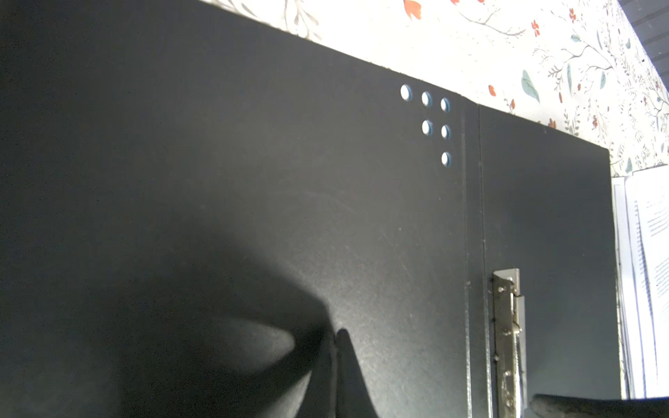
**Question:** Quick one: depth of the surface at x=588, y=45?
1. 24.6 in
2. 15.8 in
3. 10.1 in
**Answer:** 3

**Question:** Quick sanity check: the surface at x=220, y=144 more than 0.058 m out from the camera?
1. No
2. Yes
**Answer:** 2

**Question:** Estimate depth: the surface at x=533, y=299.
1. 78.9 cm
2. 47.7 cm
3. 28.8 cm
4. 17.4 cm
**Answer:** 4

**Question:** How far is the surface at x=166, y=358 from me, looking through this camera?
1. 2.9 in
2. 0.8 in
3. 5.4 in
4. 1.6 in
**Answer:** 1

